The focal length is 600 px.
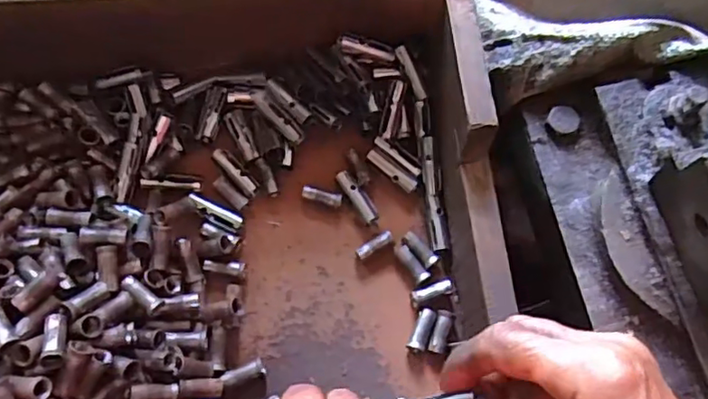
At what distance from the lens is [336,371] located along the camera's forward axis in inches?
13.87

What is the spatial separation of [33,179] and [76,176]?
24 millimetres

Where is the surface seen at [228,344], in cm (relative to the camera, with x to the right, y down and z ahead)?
(-7.3, 8.3, 34.9)

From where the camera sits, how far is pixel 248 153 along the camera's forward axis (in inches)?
14.88

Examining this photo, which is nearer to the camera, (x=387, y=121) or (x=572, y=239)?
(x=572, y=239)

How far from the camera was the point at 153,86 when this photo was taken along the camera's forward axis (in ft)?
1.24

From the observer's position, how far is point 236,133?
38.3cm

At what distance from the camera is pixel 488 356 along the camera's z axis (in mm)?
250

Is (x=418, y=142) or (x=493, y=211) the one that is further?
(x=418, y=142)

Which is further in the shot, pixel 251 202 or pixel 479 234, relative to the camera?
pixel 251 202

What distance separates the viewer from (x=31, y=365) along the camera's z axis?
285mm

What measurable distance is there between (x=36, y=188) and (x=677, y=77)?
0.38 metres

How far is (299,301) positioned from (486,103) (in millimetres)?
159

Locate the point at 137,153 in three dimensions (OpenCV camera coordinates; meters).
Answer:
(-0.130, -0.028, 0.364)

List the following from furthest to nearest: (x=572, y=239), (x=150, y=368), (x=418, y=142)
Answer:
1. (x=418, y=142)
2. (x=572, y=239)
3. (x=150, y=368)

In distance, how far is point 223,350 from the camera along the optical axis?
1.136 ft

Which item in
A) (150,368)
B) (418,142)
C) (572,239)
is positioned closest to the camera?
(150,368)

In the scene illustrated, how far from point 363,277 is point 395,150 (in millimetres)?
83

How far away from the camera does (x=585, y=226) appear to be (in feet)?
1.13

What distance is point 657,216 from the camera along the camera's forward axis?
324 millimetres

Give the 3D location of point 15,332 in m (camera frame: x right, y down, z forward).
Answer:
(-0.164, 0.064, 0.293)

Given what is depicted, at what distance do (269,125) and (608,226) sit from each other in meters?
0.21

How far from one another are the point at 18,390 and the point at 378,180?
0.742 feet
